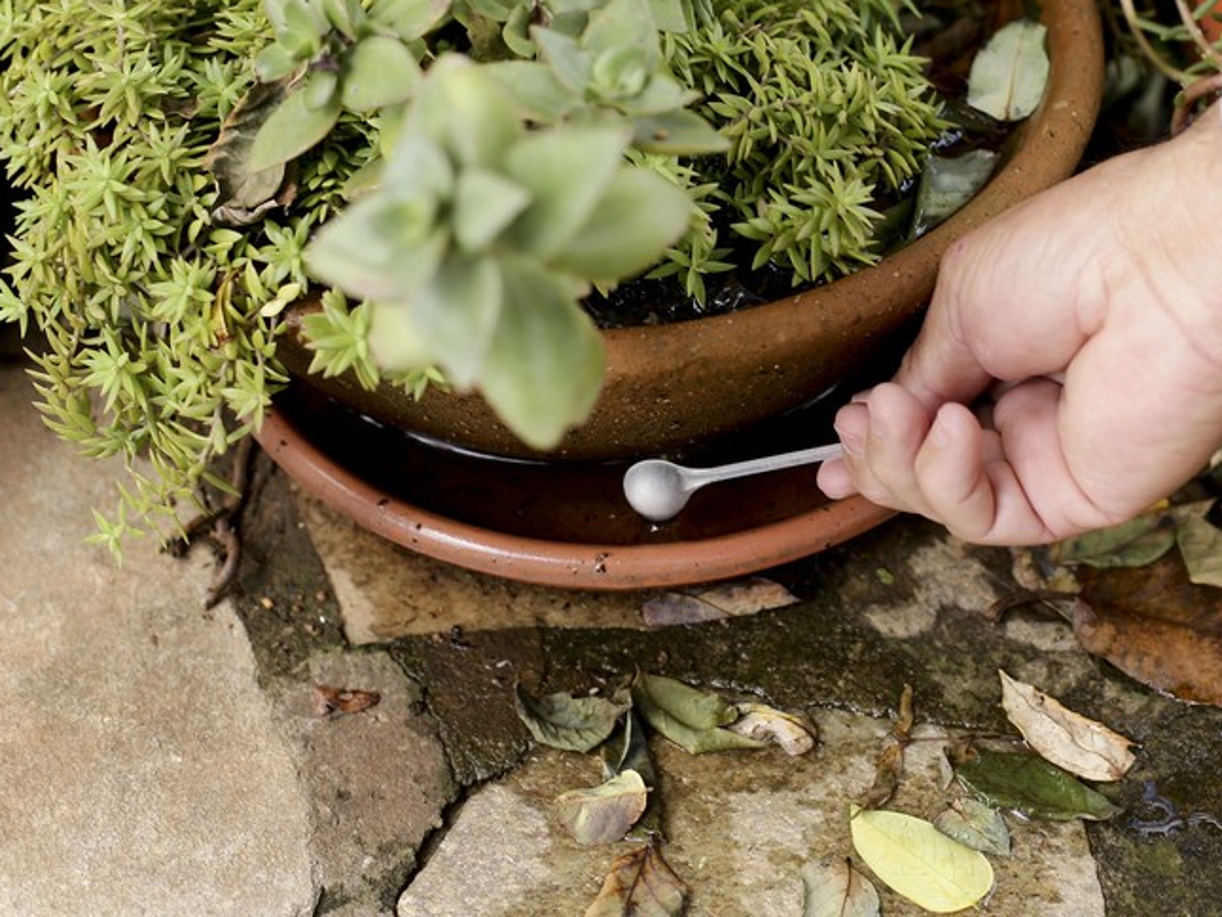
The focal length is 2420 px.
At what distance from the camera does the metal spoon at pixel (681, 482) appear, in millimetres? 853 millimetres.
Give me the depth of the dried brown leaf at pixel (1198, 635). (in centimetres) 86.8 centimetres.
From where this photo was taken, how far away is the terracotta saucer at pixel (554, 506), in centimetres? 88.0 centimetres.
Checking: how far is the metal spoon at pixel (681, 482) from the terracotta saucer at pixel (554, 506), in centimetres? 5.6 centimetres.
